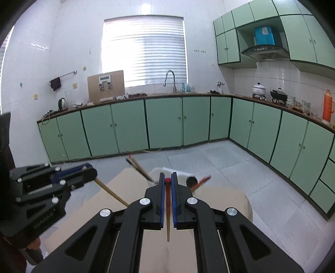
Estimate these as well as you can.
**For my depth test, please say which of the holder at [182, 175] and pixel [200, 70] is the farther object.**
Pixel [200, 70] is further.

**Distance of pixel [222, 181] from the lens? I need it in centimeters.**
Roughly 117.5 centimeters.

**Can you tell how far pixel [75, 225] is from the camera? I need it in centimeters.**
The camera is 28.9 centimeters from pixel [75, 225].

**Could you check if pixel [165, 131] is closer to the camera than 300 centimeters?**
Yes.

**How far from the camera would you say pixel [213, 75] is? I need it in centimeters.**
Estimated at 209.5 centimeters.

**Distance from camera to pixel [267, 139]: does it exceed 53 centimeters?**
Yes.

